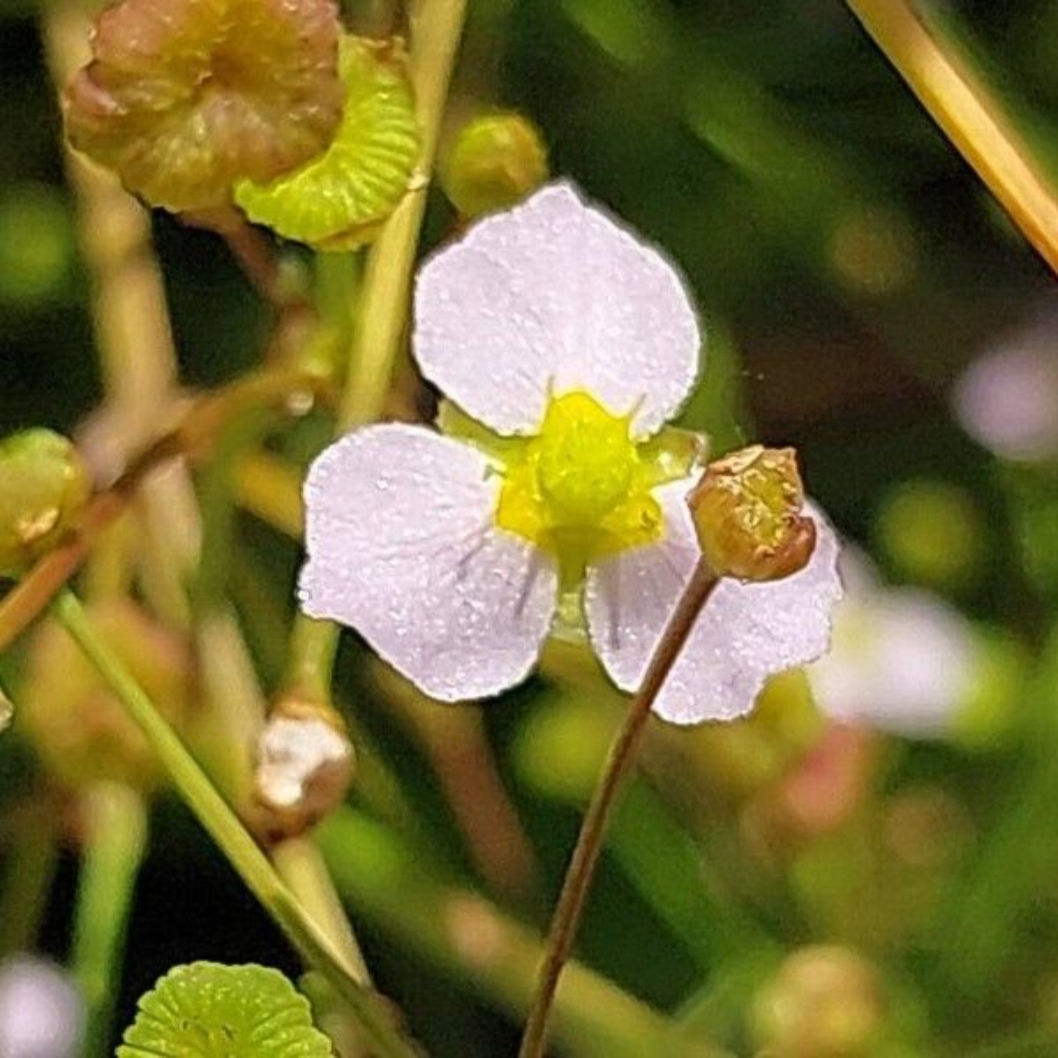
Prompt: In this picture, how far from the camera is pixel <1051, 605>? (in centimeters) Leave out the unit.
Response: 9.8

Prompt: In this picture, how far from the camera is the flower stem @ <607, 803>? (in centimeters) Leave out the unit.
Response: 6.5

Prompt: In this picture, how far from the camera is the white petal @ <554, 318>? (in centimeters) Leave out the unit.
Response: 6.9

Prompt: In this picture, how far from the camera is the white flower @ <543, 480>? (in centimeters) Leave out the unit.
Response: 6.9

Prompt: In this picture, how far from the camera is pixel <900, 767>? (in centimeters) Leave out the unit.
Response: 9.7

Prompt: In this picture, how far from the camera is the dried seed capsule @ <753, 515>? (in centimeters) Leave out the unit.
Response: 6.2

Prompt: For this image, determine the depth of the thin stalk @ <235, 838>. (in centimeters) Leave out the unit.
Response: 6.8

Prompt: What distance is pixel <1041, 431> from the camera at? (in centimeters) Leave out the unit.
Response: 10.1

